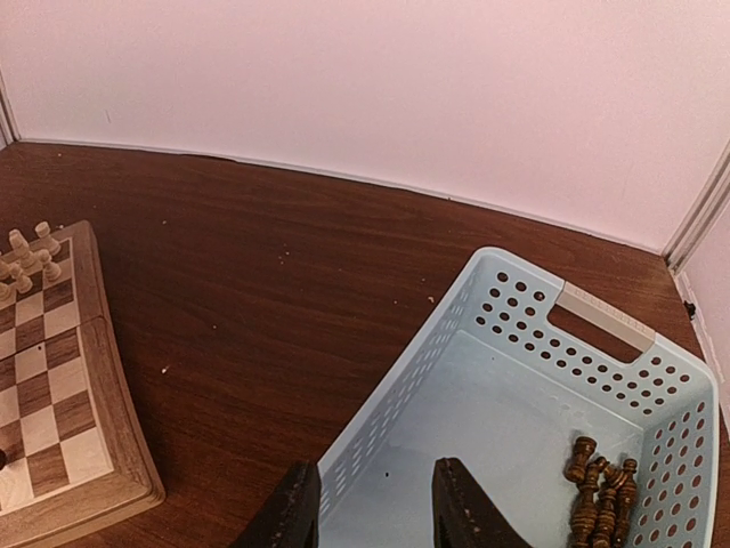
between point [564, 250] and point [387, 515] which is further from camera point [564, 250]
I want the one farther from the camera, point [65, 464] or point [293, 277]. point [293, 277]
Which one is more distant from the lens: point [236, 446] or point [254, 21]? point [254, 21]
How far does point [254, 21] sit from point [254, 328]? 0.340 meters
Would you say point [254, 328] lies more than 0.5 meters from where the camera is? (yes/no) no
